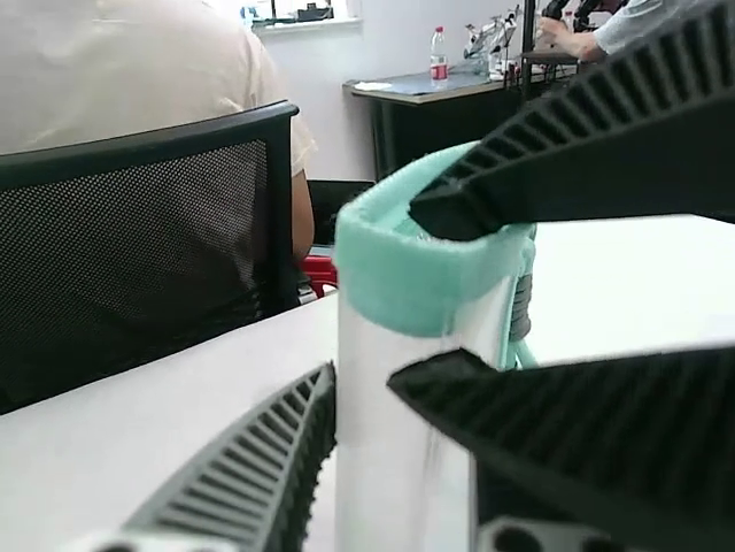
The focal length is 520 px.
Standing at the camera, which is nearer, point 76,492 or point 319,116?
point 76,492

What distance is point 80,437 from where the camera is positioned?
370 mm

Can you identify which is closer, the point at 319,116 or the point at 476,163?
the point at 476,163

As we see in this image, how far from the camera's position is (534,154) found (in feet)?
0.276

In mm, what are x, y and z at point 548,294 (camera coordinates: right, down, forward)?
(167, 17, 482)

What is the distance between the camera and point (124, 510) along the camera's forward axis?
0.310 m

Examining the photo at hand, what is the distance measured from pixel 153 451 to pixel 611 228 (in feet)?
1.711

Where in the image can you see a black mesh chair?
(138, 252)

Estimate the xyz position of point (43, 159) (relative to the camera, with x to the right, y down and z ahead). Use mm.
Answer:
(-301, -109, 480)

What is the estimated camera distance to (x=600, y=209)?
81mm

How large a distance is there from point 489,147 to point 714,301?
0.446 m

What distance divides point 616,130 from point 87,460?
382 millimetres

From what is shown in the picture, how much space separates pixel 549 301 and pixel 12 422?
450 mm

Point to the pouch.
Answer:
(426, 277)

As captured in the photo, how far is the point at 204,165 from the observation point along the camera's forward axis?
568 mm

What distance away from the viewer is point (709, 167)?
0.069 meters

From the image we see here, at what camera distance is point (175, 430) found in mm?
367

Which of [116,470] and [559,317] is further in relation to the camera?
[559,317]

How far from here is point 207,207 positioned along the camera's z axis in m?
0.589
